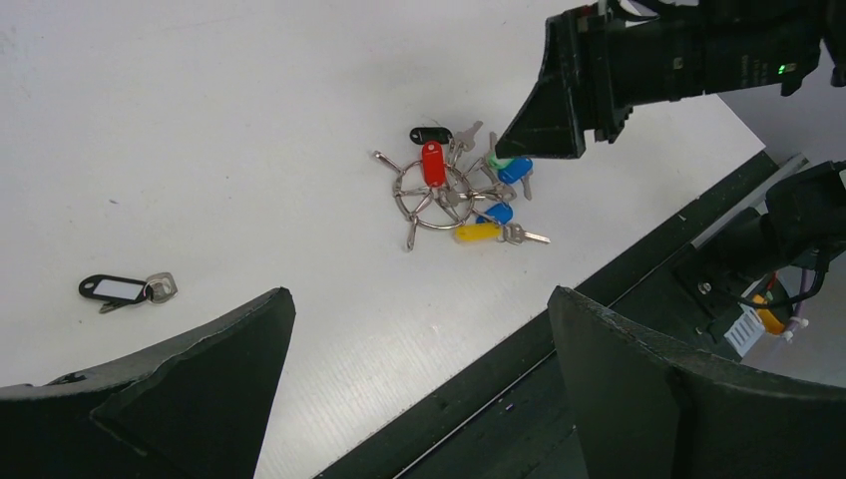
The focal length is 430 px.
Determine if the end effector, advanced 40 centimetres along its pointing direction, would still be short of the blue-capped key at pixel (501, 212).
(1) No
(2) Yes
(1) No
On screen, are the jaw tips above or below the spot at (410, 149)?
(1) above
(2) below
(2) below
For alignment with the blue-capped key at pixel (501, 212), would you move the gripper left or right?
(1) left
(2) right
(2) right
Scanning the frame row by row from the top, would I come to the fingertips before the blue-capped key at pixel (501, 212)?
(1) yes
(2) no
(2) no
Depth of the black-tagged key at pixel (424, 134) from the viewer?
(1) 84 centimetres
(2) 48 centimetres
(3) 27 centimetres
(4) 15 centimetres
(2) 48 centimetres
